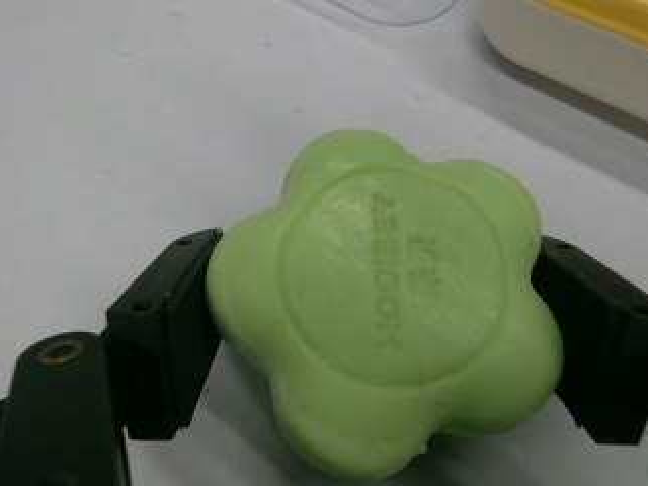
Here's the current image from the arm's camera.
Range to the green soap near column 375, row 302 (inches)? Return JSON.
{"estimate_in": 2.6}

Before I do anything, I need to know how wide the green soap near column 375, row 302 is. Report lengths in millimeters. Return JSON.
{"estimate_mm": 56}

